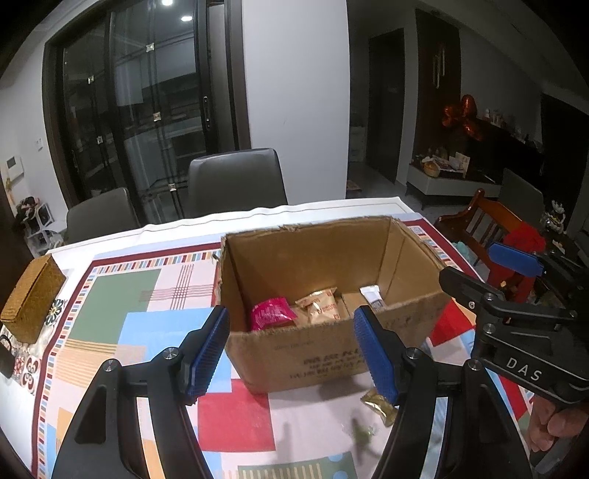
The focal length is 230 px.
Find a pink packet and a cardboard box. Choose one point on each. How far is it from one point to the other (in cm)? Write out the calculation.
Pink packet: at (271, 313), depth ≈ 30.2 cm
Cardboard box: at (289, 261), depth ≈ 30.4 cm
Offset across the image ≈ 7.6 cm
Depth offset = 30.4 − 30.2 = 0.2 cm
Total distance = √(offset across the image² + depth offset²) = √(7.6² + 0.2²) = 7.6 cm
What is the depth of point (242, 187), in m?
0.84
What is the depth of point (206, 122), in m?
1.13
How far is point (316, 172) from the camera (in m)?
1.35
